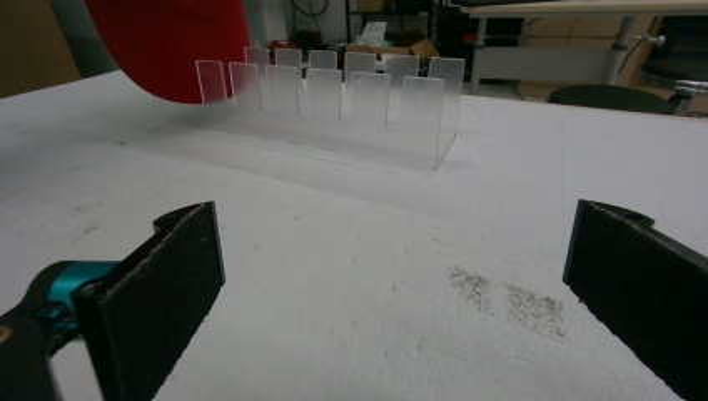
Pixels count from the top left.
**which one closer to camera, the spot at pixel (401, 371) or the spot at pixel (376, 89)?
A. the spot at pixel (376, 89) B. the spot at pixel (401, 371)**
B

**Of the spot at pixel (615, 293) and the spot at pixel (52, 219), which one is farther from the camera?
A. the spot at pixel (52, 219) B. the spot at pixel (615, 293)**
A

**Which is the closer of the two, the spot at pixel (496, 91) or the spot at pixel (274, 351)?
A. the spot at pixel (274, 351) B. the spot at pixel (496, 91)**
A

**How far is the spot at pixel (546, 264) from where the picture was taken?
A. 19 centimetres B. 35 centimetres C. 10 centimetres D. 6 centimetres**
A

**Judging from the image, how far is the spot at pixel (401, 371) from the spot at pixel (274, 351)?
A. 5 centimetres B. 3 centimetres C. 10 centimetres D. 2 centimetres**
A

